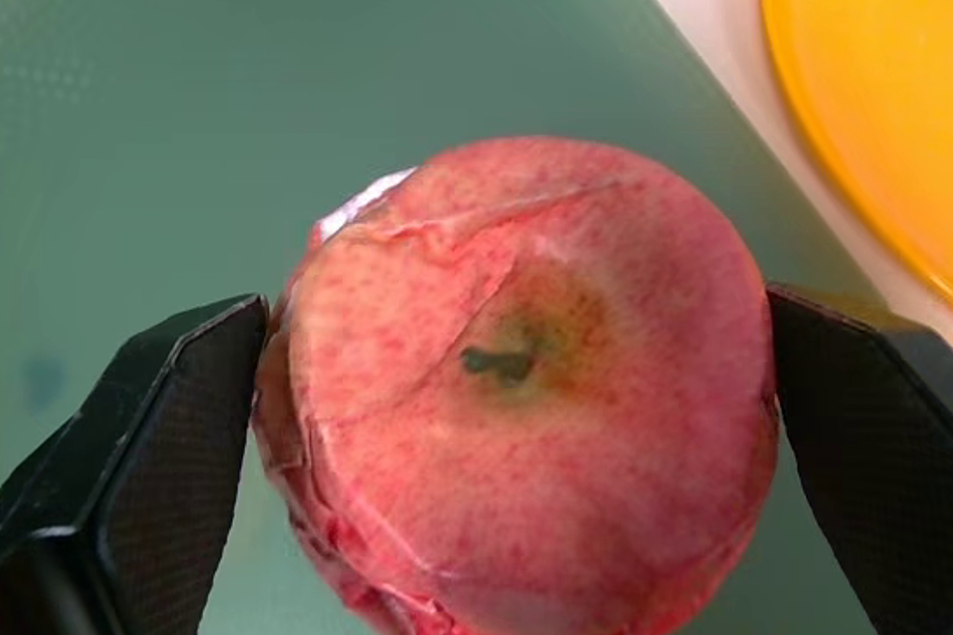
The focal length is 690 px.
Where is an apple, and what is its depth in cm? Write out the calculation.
Pixel: (521, 397)
Edge pixels: (257, 403), (773, 403)
Apparent size = 773 - 257 = 516 px
Real size ≈ 6.2 cm
Depth = focal length × real size / apparent size = 690 × 6.2 / 516 = 8.3 cm
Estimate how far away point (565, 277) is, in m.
0.087
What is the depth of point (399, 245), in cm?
8.7
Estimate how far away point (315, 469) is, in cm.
7.6
